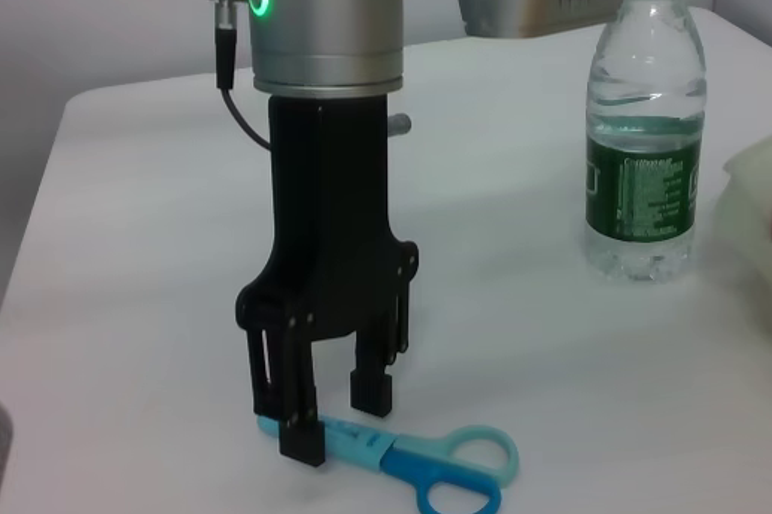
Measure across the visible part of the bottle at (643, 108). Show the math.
Physical span ≈ 5.8 cm
Edges: (587, 108), (703, 109)
Apparent span = √((703 − 587)² + (109 − 108)²) = 116 px
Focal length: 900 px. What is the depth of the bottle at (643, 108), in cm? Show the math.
Distance from the camera = focal length × physical span / apparent span = 900 × 5.8 / 116 = 45.0 cm
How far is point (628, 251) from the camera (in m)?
0.487
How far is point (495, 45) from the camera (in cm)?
84.4
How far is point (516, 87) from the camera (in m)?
0.757
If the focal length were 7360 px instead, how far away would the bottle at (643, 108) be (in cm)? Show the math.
Distance from the camera = focal length × physical span / apparent span = 7360 × 5.8 / 116 = 368.0 cm
